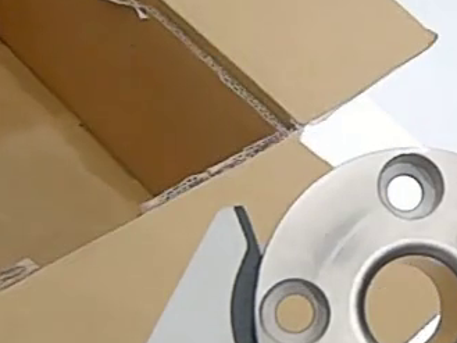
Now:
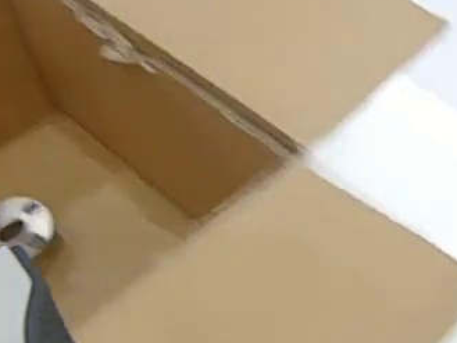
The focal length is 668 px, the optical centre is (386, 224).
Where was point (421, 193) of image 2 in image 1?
hidden
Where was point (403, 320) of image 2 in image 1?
[396, 290]
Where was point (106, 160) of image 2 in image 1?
[40, 98]
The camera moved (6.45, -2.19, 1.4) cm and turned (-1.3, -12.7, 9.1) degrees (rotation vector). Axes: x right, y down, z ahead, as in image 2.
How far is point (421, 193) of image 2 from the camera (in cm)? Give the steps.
Same point in image 1: hidden, so can't triangulate
Depth by eye ≈ 52.3 cm
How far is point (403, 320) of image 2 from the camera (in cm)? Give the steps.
Same point in image 1: (396, 290)
Lens distortion: small
Without the rotation = (396, 290) rotated by (1.3, 12.7, -9.1) degrees = (556, 262)
Disparity in x = 556 − 403 = 153 px
Pixels from centre = 556 − 386 = 170 px
Depth = (focal length × move right − pixels from centre × move ahead) ÷ disparity = (668 × 6.45 − 170 × 1.4) ÷ 153 = (4308.6 − 238) ÷ 153 = 4070.6 ÷ 153 = 26.6 cm
